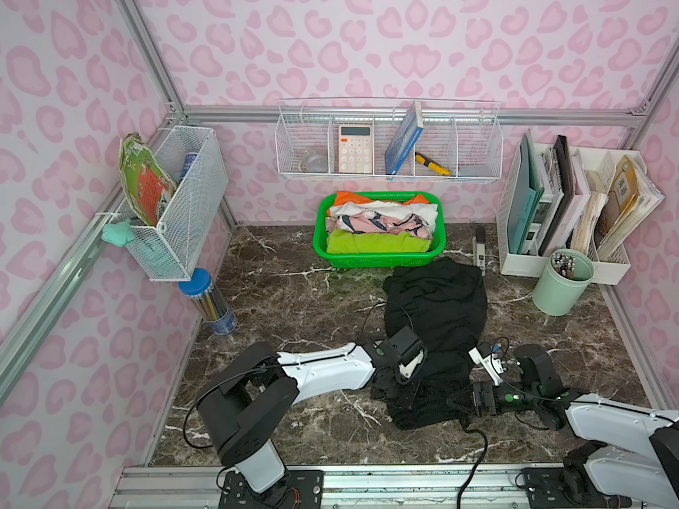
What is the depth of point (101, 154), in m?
0.733
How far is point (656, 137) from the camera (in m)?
0.960
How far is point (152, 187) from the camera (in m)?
0.791
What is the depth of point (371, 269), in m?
1.108
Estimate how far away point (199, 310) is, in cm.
89.1
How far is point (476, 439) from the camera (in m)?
0.812
